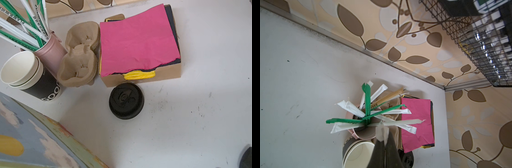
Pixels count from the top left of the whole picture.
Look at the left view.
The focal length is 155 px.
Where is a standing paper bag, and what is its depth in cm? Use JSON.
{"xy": [4, 122], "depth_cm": 16.5}
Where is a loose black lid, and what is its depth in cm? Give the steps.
Position in the image: (126, 100)
Edge pixels: (126, 82), (126, 119)
Size in pixels = 119 - 82 = 37 px
Physical size ~ 8.6 cm
Depth = focal length * physical size / size in pixels = 155 * 8.6 / 37 = 36.0 cm
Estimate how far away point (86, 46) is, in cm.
45.2
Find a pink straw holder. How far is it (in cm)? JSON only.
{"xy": [50, 50], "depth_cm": 41.4}
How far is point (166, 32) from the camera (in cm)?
41.4
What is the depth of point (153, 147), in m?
0.338
